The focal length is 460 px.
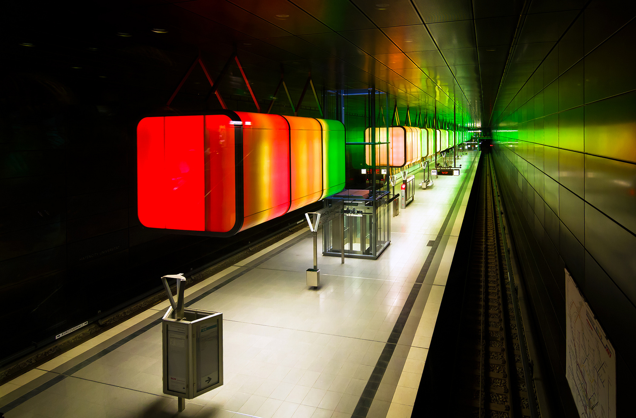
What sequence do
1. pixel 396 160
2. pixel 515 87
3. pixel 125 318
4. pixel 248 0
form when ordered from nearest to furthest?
pixel 248 0 → pixel 125 318 → pixel 515 87 → pixel 396 160

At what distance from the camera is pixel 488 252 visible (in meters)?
16.0

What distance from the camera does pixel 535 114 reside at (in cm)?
654

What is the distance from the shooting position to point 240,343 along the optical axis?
6188 millimetres

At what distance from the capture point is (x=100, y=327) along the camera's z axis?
267 inches

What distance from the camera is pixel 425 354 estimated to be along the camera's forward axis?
228 inches

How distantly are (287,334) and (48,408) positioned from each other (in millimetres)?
2938

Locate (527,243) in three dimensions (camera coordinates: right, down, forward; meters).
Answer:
(3.77, 0.62, 8.30)

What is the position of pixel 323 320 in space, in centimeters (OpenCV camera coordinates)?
(8, 168, 695)

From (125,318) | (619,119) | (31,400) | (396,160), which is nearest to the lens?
(619,119)

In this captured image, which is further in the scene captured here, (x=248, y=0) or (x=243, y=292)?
(x=243, y=292)

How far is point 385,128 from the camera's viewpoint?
11211 millimetres

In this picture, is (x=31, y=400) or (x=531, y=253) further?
(x=531, y=253)

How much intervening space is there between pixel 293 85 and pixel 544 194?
15.0ft

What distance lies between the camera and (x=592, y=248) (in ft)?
9.75

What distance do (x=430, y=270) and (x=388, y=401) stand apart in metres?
4.92

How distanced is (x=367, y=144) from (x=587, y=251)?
26.2 feet

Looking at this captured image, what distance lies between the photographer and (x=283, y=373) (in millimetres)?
5410

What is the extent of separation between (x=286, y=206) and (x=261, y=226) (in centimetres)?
786

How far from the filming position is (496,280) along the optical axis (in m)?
12.8

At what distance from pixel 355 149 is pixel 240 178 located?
52.2 feet

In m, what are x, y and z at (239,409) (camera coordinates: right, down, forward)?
(-0.80, 2.04, 4.70)
